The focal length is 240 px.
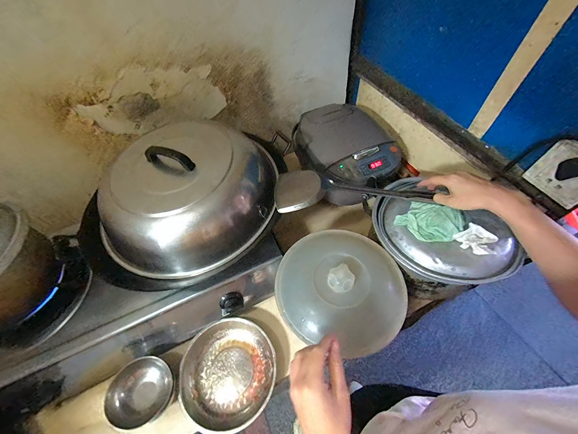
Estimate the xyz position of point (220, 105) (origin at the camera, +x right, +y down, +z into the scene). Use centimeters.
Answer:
(-19.9, -32.6, 71.3)

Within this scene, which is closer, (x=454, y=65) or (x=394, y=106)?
(x=454, y=65)

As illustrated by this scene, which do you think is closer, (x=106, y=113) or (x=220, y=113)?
(x=106, y=113)

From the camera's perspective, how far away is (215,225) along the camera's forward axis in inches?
20.86

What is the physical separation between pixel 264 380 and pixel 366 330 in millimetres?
261

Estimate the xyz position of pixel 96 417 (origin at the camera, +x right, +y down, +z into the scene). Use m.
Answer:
(-0.382, 0.398, 0.484)

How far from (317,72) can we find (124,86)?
0.54 meters

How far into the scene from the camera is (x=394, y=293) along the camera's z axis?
46.2 centimetres

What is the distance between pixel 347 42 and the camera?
0.75m

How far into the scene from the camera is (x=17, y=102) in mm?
532

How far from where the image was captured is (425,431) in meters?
0.23

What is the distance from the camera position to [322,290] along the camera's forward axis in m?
0.45

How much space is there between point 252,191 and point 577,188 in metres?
0.57

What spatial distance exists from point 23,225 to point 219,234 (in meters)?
0.35

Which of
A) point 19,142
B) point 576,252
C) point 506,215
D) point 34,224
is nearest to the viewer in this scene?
point 576,252

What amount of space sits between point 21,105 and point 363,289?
0.83m

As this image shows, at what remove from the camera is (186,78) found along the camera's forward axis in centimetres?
63.0

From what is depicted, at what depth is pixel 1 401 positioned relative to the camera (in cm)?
46.1

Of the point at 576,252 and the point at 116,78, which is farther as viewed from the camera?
the point at 116,78

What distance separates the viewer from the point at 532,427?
0.18 metres

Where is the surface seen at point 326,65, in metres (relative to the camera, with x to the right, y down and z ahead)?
(0.118, -0.475, 0.764)

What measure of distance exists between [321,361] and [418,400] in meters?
0.23

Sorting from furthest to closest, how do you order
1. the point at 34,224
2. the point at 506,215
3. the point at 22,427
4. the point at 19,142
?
1. the point at 34,224
2. the point at 19,142
3. the point at 22,427
4. the point at 506,215
